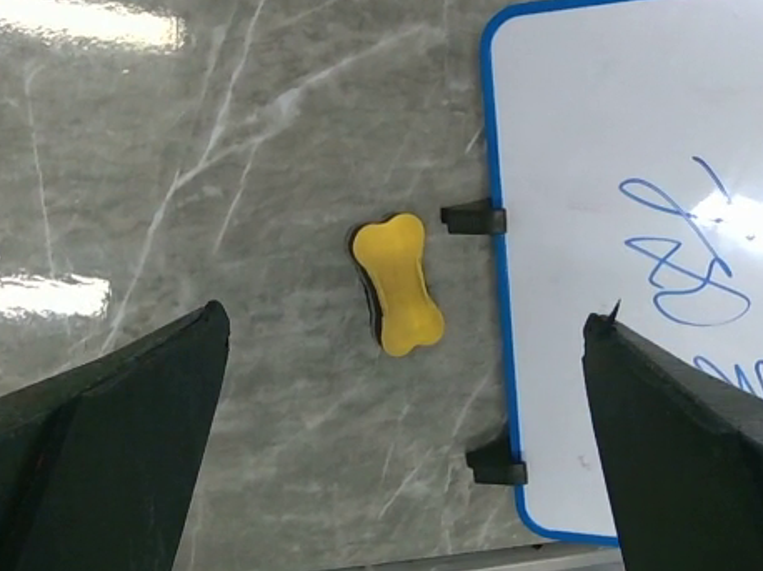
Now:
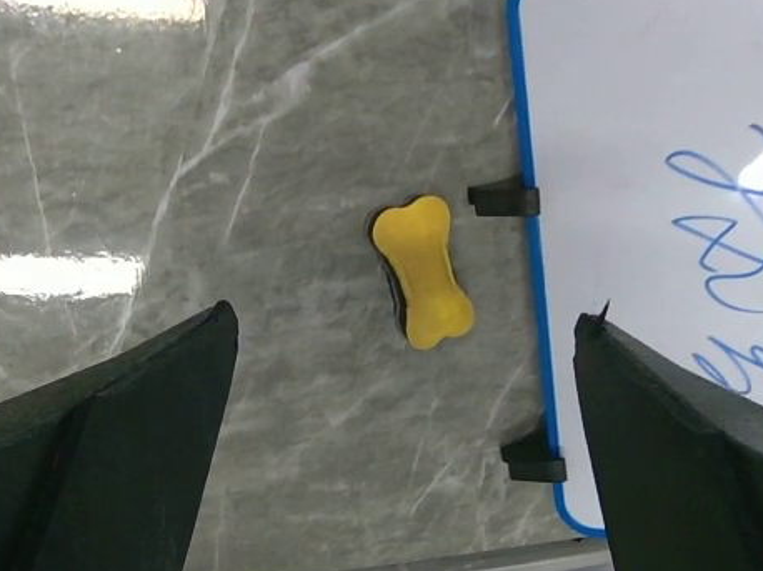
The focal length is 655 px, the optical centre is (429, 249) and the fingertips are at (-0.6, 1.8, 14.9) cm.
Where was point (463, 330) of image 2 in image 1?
[434, 339]
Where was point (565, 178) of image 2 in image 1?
[530, 201]
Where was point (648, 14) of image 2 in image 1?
[605, 57]
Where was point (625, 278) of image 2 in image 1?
[582, 294]
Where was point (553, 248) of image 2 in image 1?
[518, 265]
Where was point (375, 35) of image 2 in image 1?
[361, 67]
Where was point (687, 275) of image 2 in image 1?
[637, 291]
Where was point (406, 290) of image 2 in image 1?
[382, 301]
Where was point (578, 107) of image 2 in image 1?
[542, 137]
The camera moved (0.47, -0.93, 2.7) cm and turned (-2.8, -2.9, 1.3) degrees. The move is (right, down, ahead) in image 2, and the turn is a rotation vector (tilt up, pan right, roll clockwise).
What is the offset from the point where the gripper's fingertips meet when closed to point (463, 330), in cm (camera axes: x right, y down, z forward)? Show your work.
Match in image 1: (434, 339)
Lens distortion: small
Corrected for the turn = (434, 339) rotated by (2.8, 2.9, -1.3) degrees = (469, 306)
Parallax in y = 306 − 330 = -24 px
Pixels from centre = 306 − 249 = 57 px
Depth = (focal length × move down − pixels from centre × move ahead) ÷ parallax = (655 × (-0.93) − 57 × 2.7) ÷ (-24) = (-609.15 − 153.9) ÷ (-24) = -763.05 ÷ (-24) = 31.8 cm
Right of the camera = (x − centre x) × depth ÷ focal length = (463 − 429) × 31.8 ÷ 655 = 1.7 cm
Down from the camera = (y − centre y) × depth ÷ focal length = (330 − 249) × 31.8 ÷ 655 = 3.9 cm
From the fingertips = (right, down, depth) − fingertips = (1.7, 3.9, 31.8) − (-0.6, 1.8, 14.9) = (2.3, 2.1, 16.9) cm
Between the fingers? no
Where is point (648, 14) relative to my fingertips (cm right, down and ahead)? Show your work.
Match in image 1: (605, 57)
Lens distortion: small
Corrected for the turn = (605, 57) rotated by (2.8, 2.9, -1.3) degrees = (639, 14)
Parallax in x = 639 − 648 = -9 px, too small to triangulate
Estimated depth ≈ 27.6 cm
Right of the camera ≈ 9.4 cm
Down from the camera ≈ -10.0 cm
From the fingertips = (right, down, depth) − fingertips = (9.4, -10.0, 27.6) − (-0.6, 1.8, 14.9) = (10.0, -11.8, 12.7) cm
Between the fingers? no
